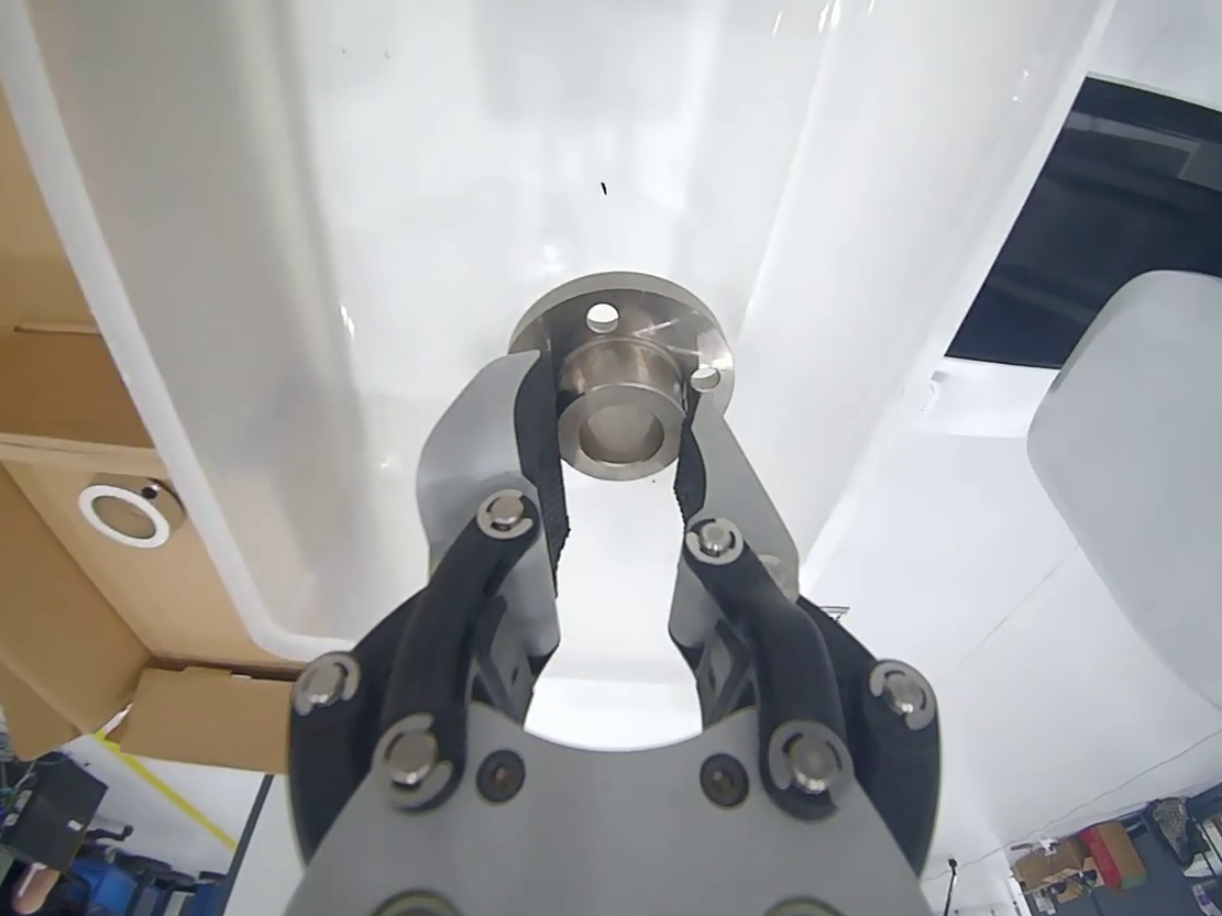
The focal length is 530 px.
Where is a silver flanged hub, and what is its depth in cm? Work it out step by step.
Position in the image: (632, 344)
Edges: (558, 403), (719, 324)
Size in the image = sqrt((719 - 558)^2 + (403 - 324)^2) = 179 px
Physical size ≈ 4.4 cm
Distance from the camera = focal length * physical size / size in the image = 530 * 4.4 / 179 = 13.0 cm
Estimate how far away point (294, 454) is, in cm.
21.1
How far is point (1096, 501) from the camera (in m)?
0.27
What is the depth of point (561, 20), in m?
0.16
